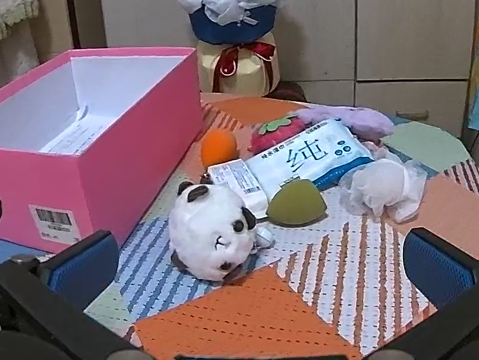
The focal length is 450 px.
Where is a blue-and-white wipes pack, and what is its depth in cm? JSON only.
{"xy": [324, 152], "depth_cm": 44.8}
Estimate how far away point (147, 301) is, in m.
0.319
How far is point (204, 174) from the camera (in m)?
0.451
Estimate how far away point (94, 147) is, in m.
0.331
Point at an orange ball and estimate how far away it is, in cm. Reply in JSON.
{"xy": [218, 144], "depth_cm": 49.2}
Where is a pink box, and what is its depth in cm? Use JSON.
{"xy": [99, 149], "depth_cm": 33.6}
